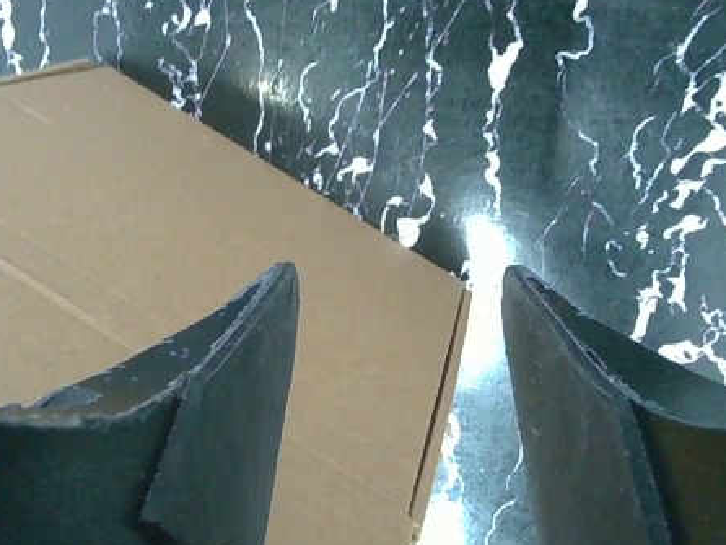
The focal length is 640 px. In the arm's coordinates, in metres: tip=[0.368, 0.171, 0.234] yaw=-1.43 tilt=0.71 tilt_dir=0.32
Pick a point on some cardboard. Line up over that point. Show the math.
Cardboard: at (64, 220)
Spot straight below the gripper: (460, 162)
Offset right in the image ≈ -0.142 m
Offset up in the image ≈ -0.005 m
Image right, in the arm's axes = (cos(yaw), sin(yaw)) = (cos(-1.43), sin(-1.43)) = (0.140, -0.990)
Image up, in the arm's axes = (-sin(yaw), cos(yaw)) = (0.990, 0.140)
Move = offset right * image right + offset up * image up = -0.142 * (0.140, -0.990) + (-0.005) * (0.990, 0.140) = (-0.025, 0.140) m
Goal = tip + move = (0.368, 0.171) + (-0.025, 0.140) = (0.343, 0.311) m
Length of the move = sqrt((-0.025)^2 + 0.140^2) = 0.142 m
Lined up before moving (within 0.02 m)? 0.142 >= 0.02, so no
